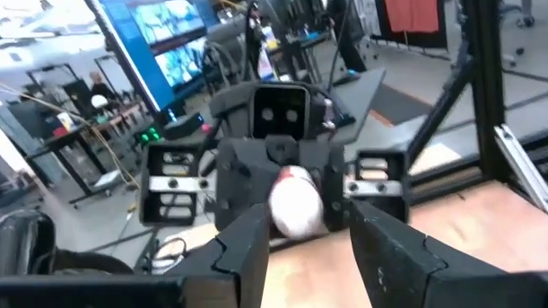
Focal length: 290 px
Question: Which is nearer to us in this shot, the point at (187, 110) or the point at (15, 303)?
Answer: The point at (15, 303).

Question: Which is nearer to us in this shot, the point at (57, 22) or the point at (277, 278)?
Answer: The point at (277, 278).

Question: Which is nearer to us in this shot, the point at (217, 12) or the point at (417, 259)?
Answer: The point at (417, 259).

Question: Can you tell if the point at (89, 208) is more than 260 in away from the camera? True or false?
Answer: false

